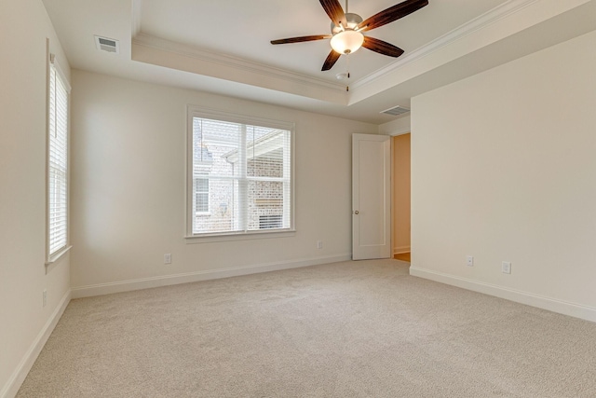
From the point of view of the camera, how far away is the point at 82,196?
136 inches

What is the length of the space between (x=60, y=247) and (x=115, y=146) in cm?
134

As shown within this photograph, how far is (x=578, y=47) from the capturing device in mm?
2787

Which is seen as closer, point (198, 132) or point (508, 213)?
point (508, 213)

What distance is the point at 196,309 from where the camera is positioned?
9.94 feet

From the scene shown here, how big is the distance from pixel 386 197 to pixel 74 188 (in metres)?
4.91

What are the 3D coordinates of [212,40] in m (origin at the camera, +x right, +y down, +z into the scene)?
(-0.97, -1.80, 3.35)

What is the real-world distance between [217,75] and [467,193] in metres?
3.51

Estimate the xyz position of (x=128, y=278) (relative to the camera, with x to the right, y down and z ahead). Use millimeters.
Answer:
(-2131, 992, 3693)

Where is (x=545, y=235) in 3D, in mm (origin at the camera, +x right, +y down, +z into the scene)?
(2544, 374, 3031)

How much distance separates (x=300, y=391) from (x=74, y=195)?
332 cm

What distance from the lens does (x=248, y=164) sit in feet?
15.0

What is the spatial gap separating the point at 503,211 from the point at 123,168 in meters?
4.58

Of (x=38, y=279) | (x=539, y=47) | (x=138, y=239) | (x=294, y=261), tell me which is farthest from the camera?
(x=294, y=261)

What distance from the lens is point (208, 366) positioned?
200 centimetres

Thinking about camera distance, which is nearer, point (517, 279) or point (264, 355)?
point (264, 355)

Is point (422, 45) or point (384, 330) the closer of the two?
point (384, 330)

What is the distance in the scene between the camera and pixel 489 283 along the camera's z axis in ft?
11.5

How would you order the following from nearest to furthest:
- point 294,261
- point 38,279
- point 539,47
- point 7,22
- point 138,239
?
point 7,22, point 38,279, point 539,47, point 138,239, point 294,261

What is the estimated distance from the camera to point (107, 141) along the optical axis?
3590 millimetres

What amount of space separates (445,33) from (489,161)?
1.55 metres

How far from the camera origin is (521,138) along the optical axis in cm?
322

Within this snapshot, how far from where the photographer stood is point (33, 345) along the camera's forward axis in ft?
6.83
